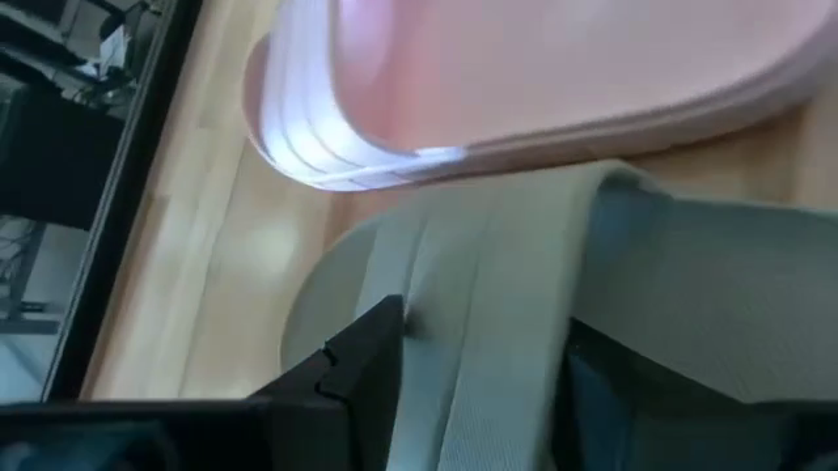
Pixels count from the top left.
Right now, the pink slide at x=409, y=90 is 3.5in from the gripper tips.
